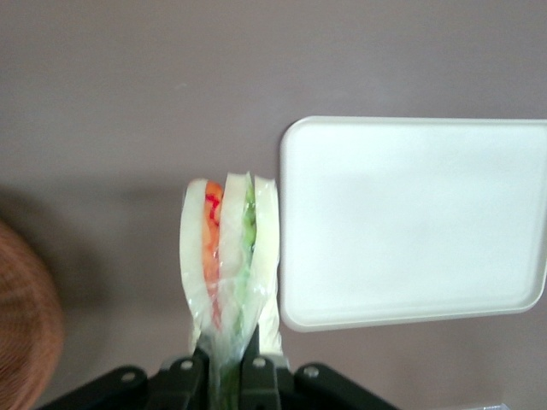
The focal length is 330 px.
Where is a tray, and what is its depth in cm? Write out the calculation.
Location: (409, 218)
Edge pixels: (413, 119), (413, 321)
Size in pixels = 321 - 119 = 202 px
Real size ≈ 27.3 cm
Depth = focal length * real size / size in pixels = 330 * 27.3 / 202 = 44.6 cm
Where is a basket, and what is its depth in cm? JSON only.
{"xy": [26, 325], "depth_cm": 34.4}
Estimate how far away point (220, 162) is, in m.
0.384
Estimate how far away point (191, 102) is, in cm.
36.7
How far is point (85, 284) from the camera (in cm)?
38.9
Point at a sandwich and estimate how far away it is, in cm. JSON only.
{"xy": [230, 255], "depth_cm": 14.2}
